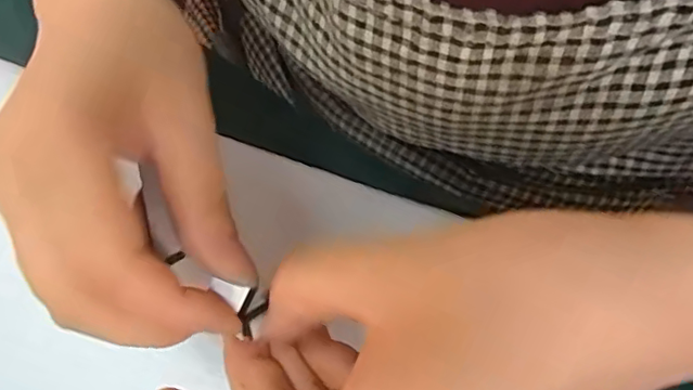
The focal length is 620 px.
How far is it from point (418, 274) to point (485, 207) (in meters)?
0.177

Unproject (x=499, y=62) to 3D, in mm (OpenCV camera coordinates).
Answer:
(41, -36, 175)

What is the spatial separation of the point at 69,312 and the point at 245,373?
0.053 m

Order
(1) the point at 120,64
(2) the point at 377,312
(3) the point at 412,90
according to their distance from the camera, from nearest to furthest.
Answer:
(2) the point at 377,312 < (1) the point at 120,64 < (3) the point at 412,90

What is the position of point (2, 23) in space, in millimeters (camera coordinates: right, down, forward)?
(-174, -87, 306)

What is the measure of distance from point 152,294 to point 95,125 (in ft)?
0.155

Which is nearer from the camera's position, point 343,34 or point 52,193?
point 52,193

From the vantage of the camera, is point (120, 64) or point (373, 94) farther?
point (373, 94)

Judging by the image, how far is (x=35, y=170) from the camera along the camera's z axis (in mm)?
157

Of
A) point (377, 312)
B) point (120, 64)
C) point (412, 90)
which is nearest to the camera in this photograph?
point (377, 312)

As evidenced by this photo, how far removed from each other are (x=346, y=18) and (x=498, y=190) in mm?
160

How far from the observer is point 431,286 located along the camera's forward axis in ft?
0.490

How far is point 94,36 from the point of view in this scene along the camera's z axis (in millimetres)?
177

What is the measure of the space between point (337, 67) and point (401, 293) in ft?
0.300

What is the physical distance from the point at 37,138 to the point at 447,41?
0.111 metres

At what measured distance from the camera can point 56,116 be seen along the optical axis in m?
0.158

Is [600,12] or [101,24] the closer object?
[600,12]

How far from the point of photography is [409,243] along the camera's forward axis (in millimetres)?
159

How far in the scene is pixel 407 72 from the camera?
191mm

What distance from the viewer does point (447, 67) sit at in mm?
180

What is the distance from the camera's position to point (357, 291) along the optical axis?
158 mm

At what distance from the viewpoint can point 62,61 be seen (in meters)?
0.168

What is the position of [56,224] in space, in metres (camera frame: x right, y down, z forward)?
(-0.076, 0.008, 0.158)
